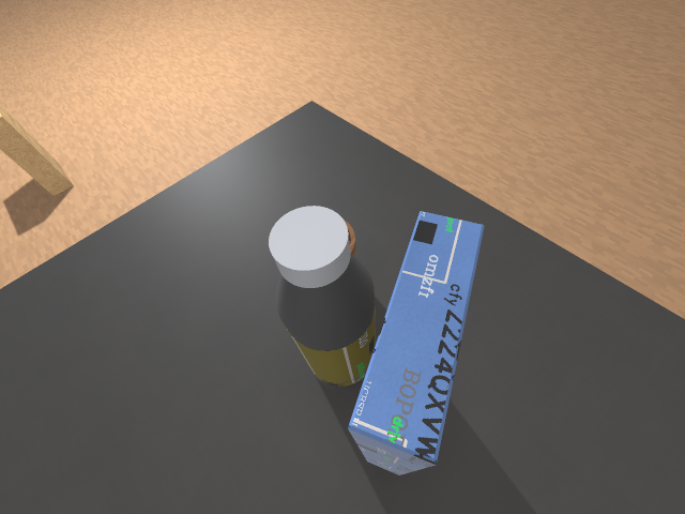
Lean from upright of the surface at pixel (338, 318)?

20 deg

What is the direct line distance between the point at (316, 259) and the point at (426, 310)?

4.5 cm

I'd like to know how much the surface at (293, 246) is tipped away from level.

0 deg

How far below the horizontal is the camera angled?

56 deg

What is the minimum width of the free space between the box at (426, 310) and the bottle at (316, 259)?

1.4 cm

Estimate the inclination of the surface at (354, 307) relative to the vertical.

21 deg

